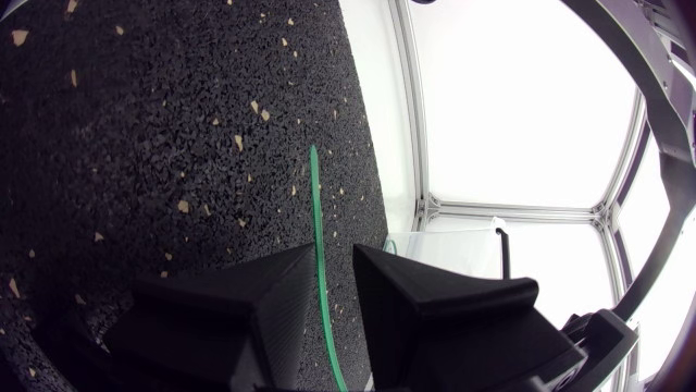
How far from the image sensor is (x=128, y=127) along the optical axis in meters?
0.056

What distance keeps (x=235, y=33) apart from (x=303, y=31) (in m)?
0.062

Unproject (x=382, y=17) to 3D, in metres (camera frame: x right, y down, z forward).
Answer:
(0.074, -0.275, 0.339)

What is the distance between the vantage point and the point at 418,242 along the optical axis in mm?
333

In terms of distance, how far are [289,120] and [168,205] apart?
8.4 centimetres

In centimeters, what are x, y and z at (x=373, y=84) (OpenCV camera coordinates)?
(4.6, -12.7, 29.8)

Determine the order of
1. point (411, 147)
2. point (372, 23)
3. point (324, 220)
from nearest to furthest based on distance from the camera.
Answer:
point (324, 220) → point (372, 23) → point (411, 147)

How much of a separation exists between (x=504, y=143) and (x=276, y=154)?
68.3cm

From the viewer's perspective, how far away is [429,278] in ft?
0.177

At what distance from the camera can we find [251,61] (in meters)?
0.103

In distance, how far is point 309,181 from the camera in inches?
6.34

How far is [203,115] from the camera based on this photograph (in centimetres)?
8.4

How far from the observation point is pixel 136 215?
6.1cm

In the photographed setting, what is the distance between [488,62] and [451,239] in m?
0.450

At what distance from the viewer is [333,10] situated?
0.171m

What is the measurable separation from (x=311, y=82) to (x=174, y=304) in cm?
14.9

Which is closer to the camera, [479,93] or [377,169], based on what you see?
[377,169]

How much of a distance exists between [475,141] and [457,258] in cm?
46.1

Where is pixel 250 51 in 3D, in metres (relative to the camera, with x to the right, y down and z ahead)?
(-0.042, -0.063, 0.102)

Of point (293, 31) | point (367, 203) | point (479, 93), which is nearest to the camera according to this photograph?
point (293, 31)

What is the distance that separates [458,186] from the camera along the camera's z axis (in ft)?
2.439

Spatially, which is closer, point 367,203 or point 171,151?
point 171,151

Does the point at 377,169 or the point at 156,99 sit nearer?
the point at 156,99
